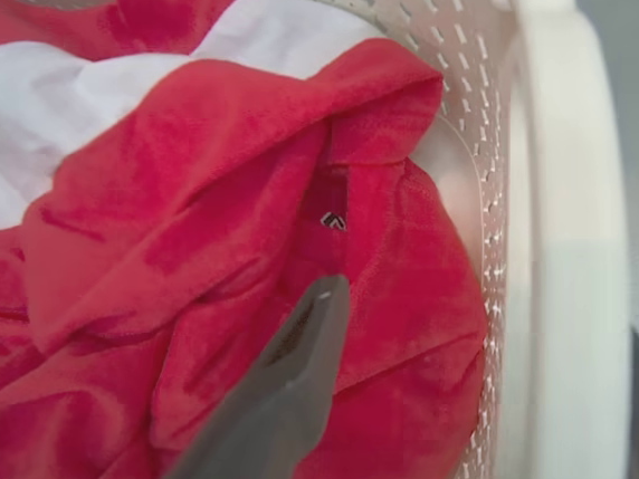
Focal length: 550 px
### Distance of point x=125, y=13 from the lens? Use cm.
18.5 centimetres.

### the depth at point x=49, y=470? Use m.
0.140 metres.

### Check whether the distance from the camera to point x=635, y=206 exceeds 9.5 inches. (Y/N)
N.

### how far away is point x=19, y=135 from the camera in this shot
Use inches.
6.6 inches.

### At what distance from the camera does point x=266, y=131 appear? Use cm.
13.6 centimetres.

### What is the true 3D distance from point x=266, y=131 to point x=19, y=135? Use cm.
7.2 centimetres.

